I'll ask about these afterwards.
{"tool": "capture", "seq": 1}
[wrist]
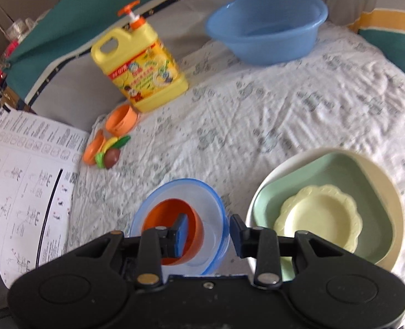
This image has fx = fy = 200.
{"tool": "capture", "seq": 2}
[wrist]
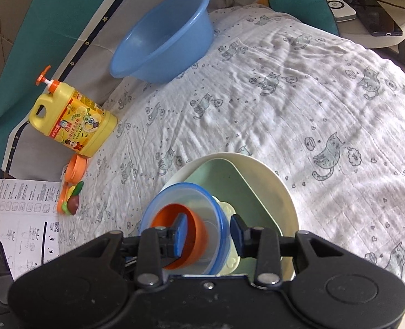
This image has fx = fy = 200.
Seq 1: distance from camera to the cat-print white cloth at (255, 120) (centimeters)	32.8
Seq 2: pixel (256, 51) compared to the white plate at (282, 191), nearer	white plate at (282, 191)
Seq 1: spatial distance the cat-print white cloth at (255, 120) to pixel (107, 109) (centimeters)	55.7
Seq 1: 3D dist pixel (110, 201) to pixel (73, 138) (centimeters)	45.9
